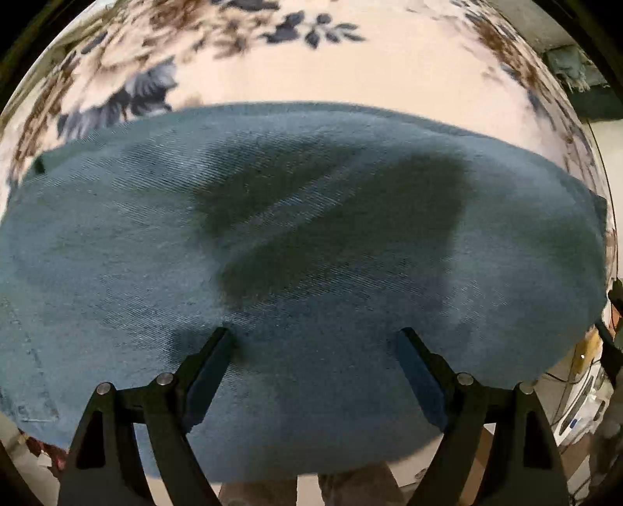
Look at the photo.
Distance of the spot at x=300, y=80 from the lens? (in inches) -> 4.0
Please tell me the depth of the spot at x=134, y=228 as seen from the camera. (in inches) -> 4.0
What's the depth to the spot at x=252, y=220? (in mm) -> 109
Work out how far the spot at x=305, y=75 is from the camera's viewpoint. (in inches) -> 4.0
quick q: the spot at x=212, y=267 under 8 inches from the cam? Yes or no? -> yes
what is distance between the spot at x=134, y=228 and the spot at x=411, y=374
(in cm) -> 15.7
